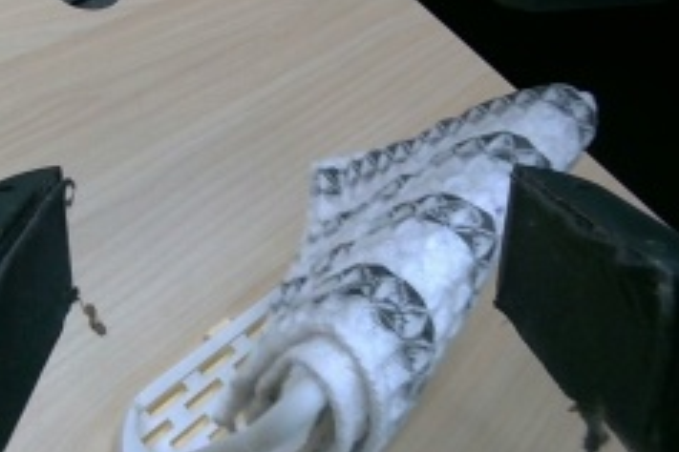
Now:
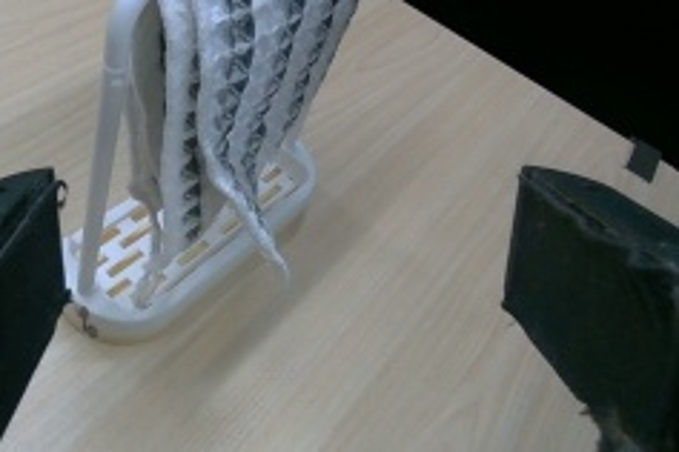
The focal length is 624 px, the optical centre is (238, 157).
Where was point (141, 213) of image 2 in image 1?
[211, 363]
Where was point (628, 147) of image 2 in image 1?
out of view
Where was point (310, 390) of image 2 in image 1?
out of view
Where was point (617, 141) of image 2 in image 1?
out of view
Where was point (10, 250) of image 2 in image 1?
on the gripper
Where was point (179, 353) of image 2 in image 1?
out of view
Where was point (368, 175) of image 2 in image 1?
hidden
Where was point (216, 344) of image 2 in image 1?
out of view
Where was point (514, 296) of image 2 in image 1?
on the gripper
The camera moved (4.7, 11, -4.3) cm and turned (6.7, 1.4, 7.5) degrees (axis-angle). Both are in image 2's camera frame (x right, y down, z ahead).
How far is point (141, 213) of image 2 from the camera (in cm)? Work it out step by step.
Match in image 1: (211, 363)
Lens distortion: small
Without the rotation = (211, 363) rotated by (-6.7, -1.4, -7.5) degrees = (227, 451)
Disparity in y = 451 − 213 = 238 px
Pixels from centre = 451 − 157 = 294 px
Depth = (focal length × move down − pixels from centre × move ahead) ÷ disparity = (624 × 11 − 294 × (-4.3)) ÷ 238 = (6864 − (-1264.2)) ÷ 238 = 8128.2 ÷ 238 = 34.2 cm
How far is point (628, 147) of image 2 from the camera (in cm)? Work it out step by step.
Match in image 1: out of view, so can't triangulate
Estimated depth ≈ 49.6 cm
